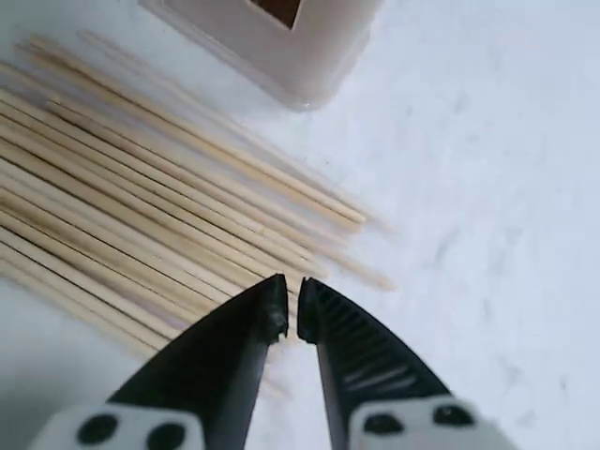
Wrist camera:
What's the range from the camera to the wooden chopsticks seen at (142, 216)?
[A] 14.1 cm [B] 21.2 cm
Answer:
B
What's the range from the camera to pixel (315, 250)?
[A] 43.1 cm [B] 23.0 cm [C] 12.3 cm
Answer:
B
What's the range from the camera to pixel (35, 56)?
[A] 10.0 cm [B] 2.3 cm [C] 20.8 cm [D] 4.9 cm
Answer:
C
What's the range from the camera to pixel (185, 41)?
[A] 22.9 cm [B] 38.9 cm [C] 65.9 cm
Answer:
A
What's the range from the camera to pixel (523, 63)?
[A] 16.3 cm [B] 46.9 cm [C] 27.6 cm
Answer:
C
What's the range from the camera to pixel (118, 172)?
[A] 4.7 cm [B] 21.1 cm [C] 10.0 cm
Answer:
B
